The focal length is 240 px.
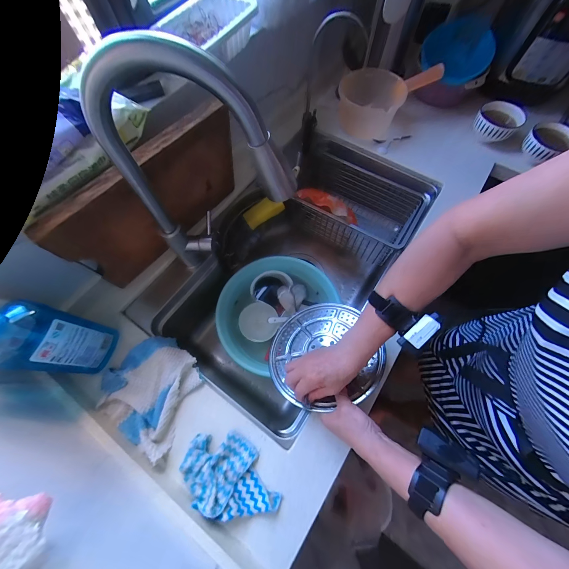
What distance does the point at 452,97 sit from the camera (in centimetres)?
75.6

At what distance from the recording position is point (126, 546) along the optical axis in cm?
31.7

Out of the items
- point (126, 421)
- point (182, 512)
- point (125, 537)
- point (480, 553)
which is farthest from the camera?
point (126, 421)

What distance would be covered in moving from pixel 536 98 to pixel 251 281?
1.097 m

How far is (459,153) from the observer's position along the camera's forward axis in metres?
0.721

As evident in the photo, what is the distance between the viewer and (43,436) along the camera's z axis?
0.346 m

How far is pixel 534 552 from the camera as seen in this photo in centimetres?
23.6

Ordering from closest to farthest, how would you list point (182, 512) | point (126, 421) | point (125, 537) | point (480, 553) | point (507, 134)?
point (480, 553)
point (125, 537)
point (182, 512)
point (126, 421)
point (507, 134)

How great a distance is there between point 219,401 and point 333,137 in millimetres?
801

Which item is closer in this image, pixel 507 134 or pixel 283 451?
pixel 283 451

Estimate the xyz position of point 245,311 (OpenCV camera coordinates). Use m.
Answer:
(-0.110, 0.074, 0.679)

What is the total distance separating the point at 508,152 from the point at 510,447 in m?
0.753

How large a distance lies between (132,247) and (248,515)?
1.671 feet

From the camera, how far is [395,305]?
0.355 metres

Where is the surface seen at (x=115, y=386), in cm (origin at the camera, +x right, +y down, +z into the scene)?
(-31.3, 18.9, 45.0)

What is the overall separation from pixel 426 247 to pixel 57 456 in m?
0.581

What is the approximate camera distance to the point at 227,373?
26.03 inches

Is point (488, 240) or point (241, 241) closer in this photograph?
point (488, 240)

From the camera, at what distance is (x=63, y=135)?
1.051 feet

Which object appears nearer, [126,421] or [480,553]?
[480,553]

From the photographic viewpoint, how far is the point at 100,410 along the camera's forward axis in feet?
1.458

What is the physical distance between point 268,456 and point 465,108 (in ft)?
3.739

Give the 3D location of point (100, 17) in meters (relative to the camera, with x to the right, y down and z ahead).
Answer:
(-0.287, -0.417, 0.380)
